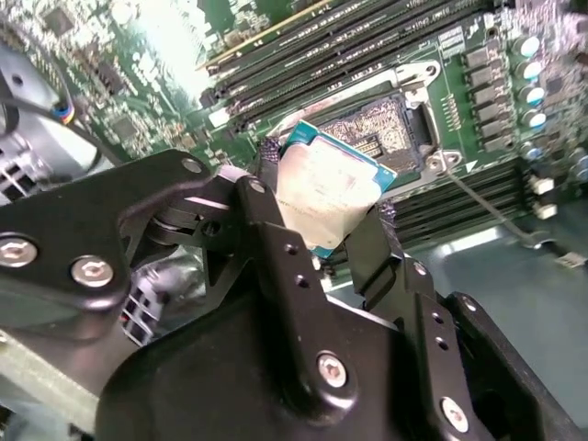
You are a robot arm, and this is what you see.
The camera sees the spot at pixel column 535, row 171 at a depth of 8.1 in.
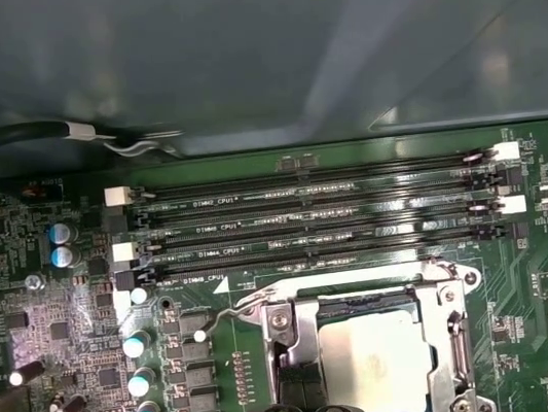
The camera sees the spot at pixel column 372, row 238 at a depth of 6.6 in.
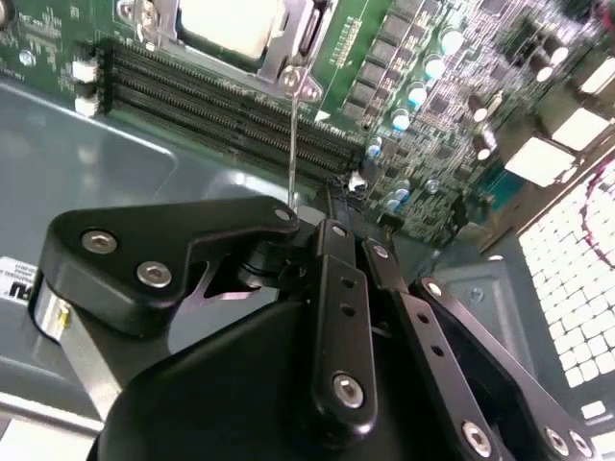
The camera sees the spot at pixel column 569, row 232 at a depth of 6.1 in.
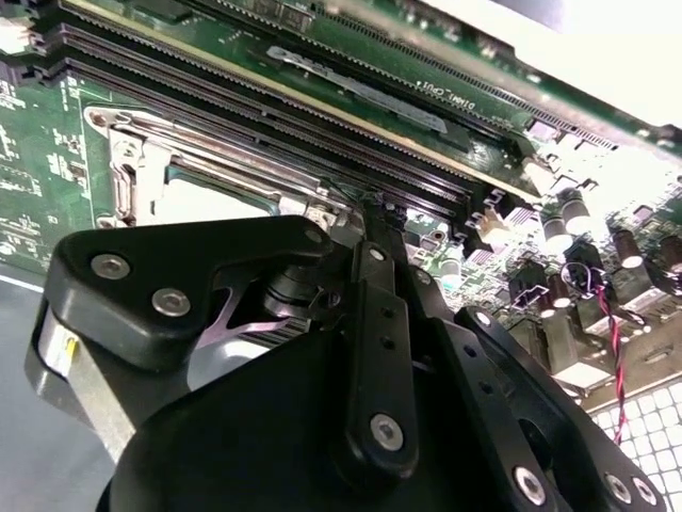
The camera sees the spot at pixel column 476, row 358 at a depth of 3.5 in.
